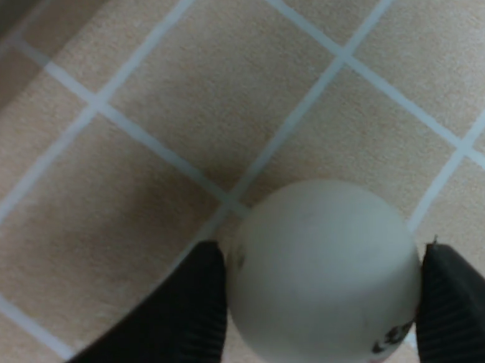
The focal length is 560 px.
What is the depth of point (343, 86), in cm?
14.3
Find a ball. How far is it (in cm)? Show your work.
Location: (324, 287)
Edge pixels: (227, 271), (420, 271)
Size in pixels = 420 - 227 = 193 px
Physical size: about 3.7 cm
Depth = focal length * physical size / size in pixels = 560 * 3.7 / 193 = 10.7 cm
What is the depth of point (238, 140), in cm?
13.6
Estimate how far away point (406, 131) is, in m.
0.14
